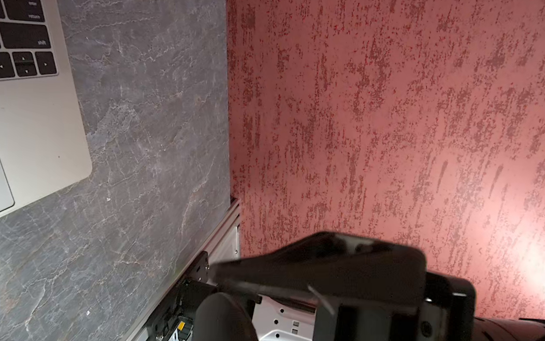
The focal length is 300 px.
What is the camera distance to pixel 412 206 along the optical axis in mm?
692

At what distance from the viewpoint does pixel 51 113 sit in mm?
243

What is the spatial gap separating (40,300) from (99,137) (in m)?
0.166

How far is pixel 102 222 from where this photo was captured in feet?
1.048

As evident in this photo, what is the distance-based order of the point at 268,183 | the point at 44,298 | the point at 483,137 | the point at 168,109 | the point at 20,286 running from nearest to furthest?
the point at 20,286
the point at 44,298
the point at 168,109
the point at 483,137
the point at 268,183

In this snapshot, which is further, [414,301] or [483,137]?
[483,137]

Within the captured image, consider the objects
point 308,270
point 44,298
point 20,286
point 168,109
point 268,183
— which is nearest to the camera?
point 308,270

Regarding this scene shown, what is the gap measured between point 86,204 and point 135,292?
0.521ft

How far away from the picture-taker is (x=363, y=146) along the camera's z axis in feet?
2.223

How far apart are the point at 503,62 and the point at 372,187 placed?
28.7 cm

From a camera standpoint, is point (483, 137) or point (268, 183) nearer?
point (483, 137)

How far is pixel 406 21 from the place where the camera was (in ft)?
1.963

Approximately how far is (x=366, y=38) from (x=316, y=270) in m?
0.586

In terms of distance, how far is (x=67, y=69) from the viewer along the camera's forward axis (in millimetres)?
256

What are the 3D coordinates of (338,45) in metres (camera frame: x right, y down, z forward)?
(0.122, -0.223, 0.632)

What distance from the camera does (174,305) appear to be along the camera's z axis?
476 mm

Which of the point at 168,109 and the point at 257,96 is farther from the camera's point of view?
the point at 257,96

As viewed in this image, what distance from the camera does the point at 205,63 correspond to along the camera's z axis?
0.547 m

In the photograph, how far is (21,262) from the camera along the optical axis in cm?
22.7

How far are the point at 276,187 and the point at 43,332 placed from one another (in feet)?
1.851

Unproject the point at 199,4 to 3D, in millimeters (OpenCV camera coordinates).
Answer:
(-124, -253, 504)

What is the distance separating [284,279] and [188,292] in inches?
17.17

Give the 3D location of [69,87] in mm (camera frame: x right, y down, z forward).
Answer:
(-190, -73, 259)
